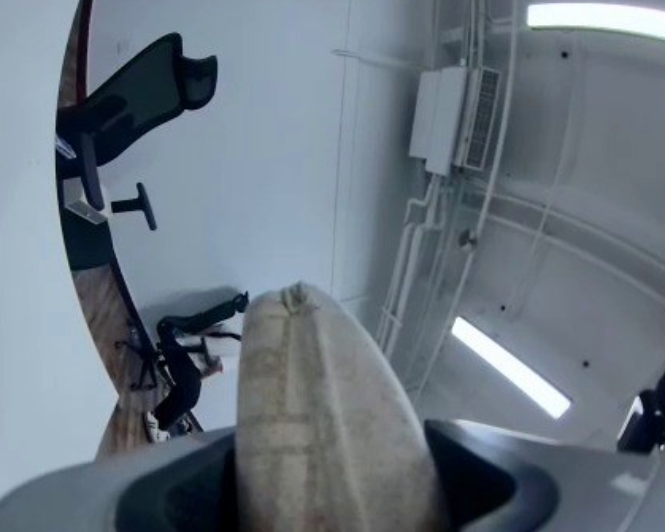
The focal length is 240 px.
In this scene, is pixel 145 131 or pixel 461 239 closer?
pixel 145 131

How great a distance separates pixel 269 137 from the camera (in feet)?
5.809

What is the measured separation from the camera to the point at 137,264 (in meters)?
1.603

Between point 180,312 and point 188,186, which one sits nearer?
point 188,186

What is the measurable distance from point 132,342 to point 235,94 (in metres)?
2.062

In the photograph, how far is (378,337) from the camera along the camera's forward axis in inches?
112.80

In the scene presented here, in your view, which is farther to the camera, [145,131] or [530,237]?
[530,237]

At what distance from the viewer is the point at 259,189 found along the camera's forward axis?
1893 millimetres

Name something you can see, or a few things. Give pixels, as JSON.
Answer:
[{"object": "case", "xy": [326, 459]}]

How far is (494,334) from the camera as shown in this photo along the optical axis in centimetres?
227.6

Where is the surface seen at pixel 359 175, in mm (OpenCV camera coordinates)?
(253, -869, 2255)

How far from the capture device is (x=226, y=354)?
61.94 inches

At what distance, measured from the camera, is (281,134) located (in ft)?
5.922

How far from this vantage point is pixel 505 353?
59.06 inches

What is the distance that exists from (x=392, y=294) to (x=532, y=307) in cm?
144.8

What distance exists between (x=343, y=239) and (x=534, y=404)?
2.776 m

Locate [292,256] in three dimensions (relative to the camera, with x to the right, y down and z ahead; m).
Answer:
(-0.374, -0.094, 2.255)

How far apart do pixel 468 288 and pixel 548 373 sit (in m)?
1.274
